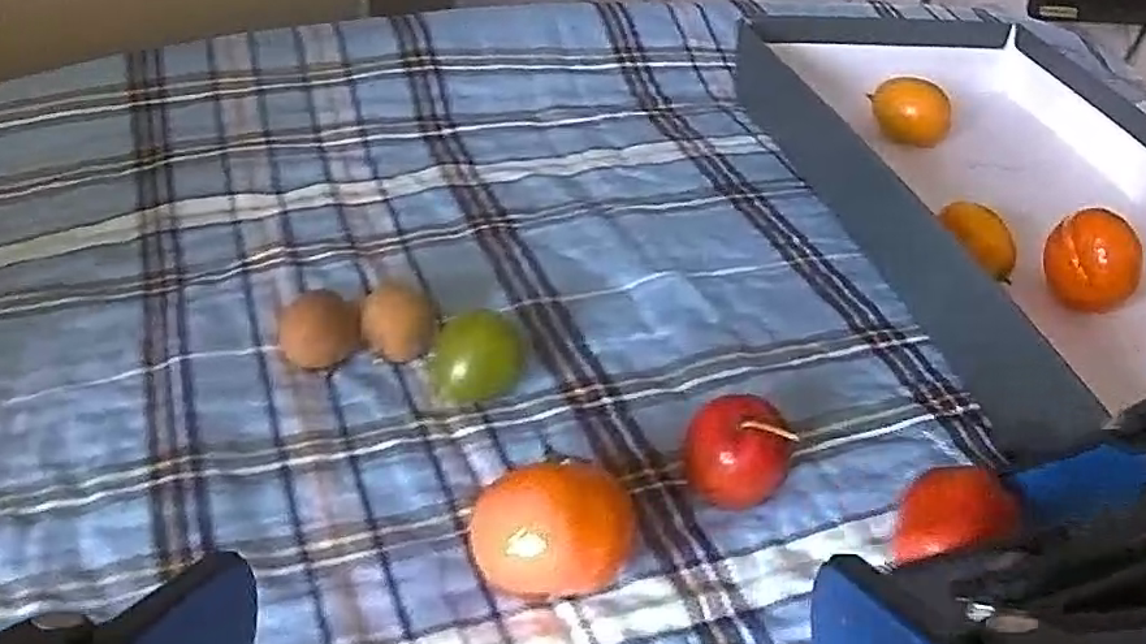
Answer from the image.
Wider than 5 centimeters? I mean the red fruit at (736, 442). No
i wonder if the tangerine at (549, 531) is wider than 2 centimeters Yes
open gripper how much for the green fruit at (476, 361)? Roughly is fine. About 3 centimeters
